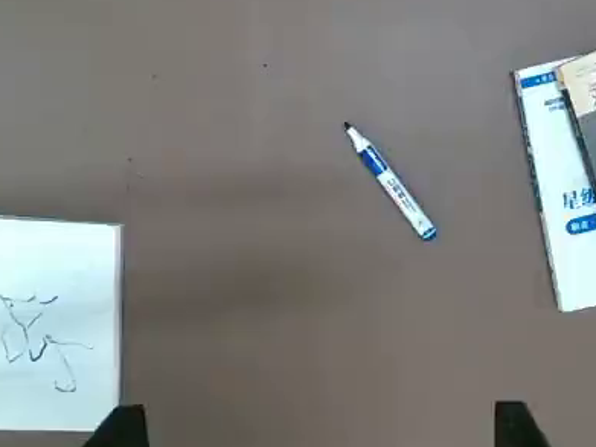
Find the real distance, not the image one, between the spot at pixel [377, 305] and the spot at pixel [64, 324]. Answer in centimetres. about 30.1 centimetres
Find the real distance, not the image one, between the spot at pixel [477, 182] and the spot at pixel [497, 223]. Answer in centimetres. about 4.5 centimetres
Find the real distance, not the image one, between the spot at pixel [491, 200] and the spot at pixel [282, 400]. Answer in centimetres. about 28.7 centimetres
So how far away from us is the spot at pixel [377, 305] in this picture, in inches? about 22.8 inches
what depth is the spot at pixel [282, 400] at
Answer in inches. about 23.8 inches
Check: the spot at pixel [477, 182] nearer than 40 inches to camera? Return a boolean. true
